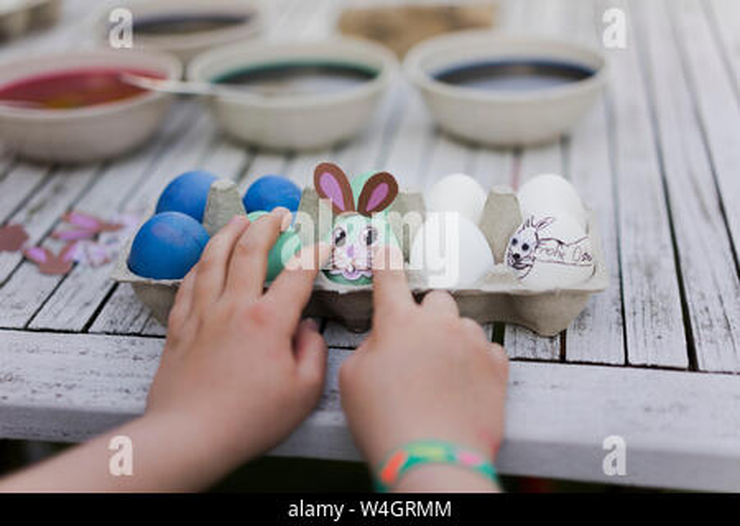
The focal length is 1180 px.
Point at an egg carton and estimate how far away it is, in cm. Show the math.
Pixel: (360, 304)
Opposite edges: (124, 250), (607, 280)
Size in the image = √((607 − 124)² + (280 − 250)²) = 484 px
Actual size ≈ 24.8 cm
Distance = focal length × actual size ÷ size in the image = 1180 × 24.8 ÷ 484 = 60.5 cm
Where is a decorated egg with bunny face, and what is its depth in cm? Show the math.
Pixel: (356, 221)
Opposite edges: (356, 178), (357, 285)
Size in the image = √((357 − 356)² + (285 − 178)²) = 107 px
Actual size ≈ 5.4 cm
Distance = focal length × actual size ÷ size in the image = 1180 × 5.4 ÷ 107 = 59.6 cm
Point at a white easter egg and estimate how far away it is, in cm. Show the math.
Pixel: (550, 252)
Opposite edges: (507, 247), (592, 257)
Size in the image = √((592 − 507)² + (257 − 247)²) = 86 px
Actual size ≈ 4.3 cm
Distance = focal length × actual size ÷ size in the image = 1180 × 4.3 ÷ 86 = 59.0 cm
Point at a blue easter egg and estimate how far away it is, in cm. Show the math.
Pixel: (166, 247)
Opposite edges: (130, 268), (201, 226)
Size in the image = √((201 − 130)² + (268 − 226)²) = 82 px
Actual size ≈ 4.2 cm
Distance = focal length × actual size ÷ size in the image = 1180 × 4.2 ÷ 82 = 60.4 cm
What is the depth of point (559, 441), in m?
0.550
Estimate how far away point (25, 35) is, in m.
1.087
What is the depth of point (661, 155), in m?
0.799
